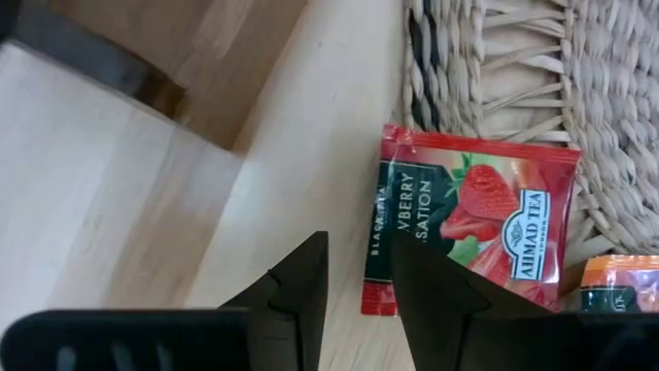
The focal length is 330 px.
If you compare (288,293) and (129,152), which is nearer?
(288,293)

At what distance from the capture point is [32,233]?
108mm

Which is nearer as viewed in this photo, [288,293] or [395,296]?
[288,293]

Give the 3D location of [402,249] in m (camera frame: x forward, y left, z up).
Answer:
(0.091, -0.019, -0.017)

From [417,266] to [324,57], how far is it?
0.261 ft

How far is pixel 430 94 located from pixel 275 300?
9.2 centimetres

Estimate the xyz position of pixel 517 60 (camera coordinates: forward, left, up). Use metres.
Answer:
(0.125, -0.070, 0.048)

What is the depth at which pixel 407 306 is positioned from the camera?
8.9 cm

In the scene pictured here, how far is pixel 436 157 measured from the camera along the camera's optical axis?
113mm

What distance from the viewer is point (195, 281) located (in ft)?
0.371

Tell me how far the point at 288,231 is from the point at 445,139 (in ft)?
0.205

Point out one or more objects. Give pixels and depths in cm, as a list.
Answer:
- strawberry sachet [474,223]: 11.4 cm

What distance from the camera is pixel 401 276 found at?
0.092 m

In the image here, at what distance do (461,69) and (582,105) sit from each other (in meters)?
0.051

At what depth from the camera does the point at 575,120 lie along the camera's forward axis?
12.7 cm

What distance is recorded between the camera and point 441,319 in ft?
0.223

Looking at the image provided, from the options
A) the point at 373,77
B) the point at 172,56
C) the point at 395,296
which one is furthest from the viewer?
the point at 373,77

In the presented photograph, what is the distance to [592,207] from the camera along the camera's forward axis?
127 mm
